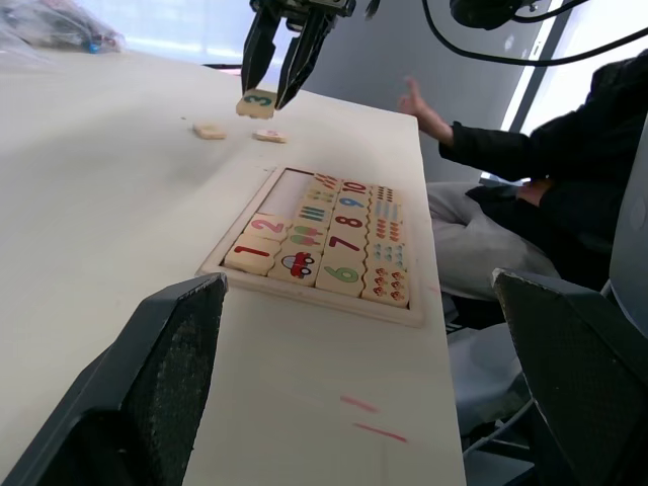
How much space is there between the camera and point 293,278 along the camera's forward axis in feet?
0.762

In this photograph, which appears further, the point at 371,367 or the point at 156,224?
the point at 156,224

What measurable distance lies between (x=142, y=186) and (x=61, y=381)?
18.2 centimetres

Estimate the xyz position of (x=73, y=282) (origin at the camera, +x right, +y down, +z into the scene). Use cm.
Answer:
(-12.4, 2.1, 19.6)

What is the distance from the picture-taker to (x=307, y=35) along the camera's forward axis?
32.2 cm

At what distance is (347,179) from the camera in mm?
401

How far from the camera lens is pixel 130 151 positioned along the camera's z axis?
354 mm

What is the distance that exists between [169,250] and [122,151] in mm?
165

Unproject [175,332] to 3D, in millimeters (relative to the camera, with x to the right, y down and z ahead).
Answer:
(-26, 16, 70)

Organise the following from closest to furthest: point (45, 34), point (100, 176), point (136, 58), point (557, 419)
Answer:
point (557, 419), point (100, 176), point (45, 34), point (136, 58)

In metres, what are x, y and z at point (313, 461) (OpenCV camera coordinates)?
(-0.004, 0.080, 0.144)

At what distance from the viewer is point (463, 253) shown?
0.882 m

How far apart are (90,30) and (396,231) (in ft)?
2.229

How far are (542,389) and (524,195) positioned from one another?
3.111 ft

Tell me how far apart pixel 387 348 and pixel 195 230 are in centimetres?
14.5

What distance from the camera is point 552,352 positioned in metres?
0.079

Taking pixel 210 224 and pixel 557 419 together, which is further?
pixel 210 224

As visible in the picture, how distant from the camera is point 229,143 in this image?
0.427m

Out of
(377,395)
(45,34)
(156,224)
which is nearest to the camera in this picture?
(377,395)

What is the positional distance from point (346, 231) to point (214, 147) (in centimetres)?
19.3

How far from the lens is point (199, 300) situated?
8.5cm

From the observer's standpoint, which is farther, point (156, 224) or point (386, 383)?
point (156, 224)

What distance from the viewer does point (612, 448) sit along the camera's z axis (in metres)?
0.063
